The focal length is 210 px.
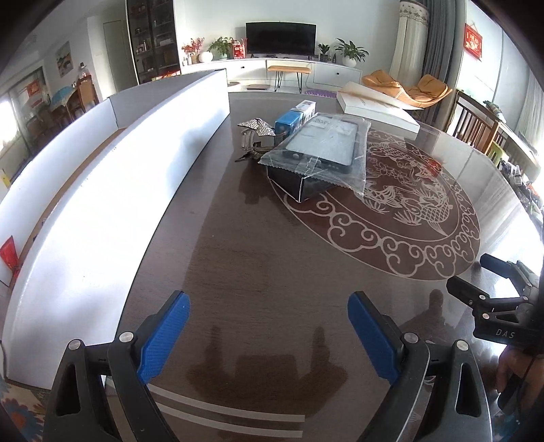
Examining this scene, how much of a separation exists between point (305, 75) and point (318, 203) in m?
3.175

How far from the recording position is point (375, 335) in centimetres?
7.5

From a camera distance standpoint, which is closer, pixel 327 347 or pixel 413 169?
pixel 327 347

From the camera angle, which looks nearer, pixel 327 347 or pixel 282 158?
pixel 327 347

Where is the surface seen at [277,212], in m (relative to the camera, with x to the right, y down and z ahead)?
(0.010, -0.021, 0.206)

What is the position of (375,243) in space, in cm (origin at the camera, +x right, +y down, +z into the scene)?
(10.5, 0.9, 18.4)

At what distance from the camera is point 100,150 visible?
0.319 m

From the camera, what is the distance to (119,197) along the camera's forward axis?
0.136 meters

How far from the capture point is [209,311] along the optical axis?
147mm

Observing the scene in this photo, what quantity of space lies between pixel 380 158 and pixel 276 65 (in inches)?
121.18

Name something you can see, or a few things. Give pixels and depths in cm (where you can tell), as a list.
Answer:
- bagged dark slab (323,143): 20.6 cm
- black box (303,184): 19.1 cm
- big white bin (112,190): 12.7 cm
- red packet (10,255)
- little blue box (289,121): 24.9 cm

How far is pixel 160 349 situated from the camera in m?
0.073

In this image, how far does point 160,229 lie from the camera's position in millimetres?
194

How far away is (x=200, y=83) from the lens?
0.758ft

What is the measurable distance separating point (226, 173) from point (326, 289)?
0.175 metres

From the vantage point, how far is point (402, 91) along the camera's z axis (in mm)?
1344

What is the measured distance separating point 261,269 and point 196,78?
372mm

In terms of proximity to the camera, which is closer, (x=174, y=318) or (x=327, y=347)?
(x=174, y=318)
